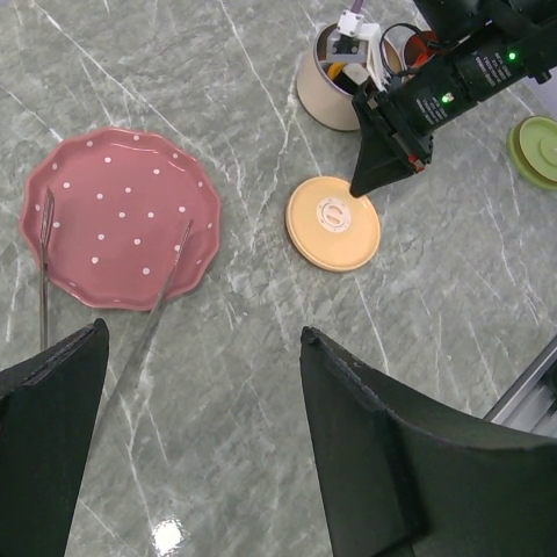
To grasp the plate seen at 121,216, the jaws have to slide left.
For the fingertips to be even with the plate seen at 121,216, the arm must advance 26.3 cm.
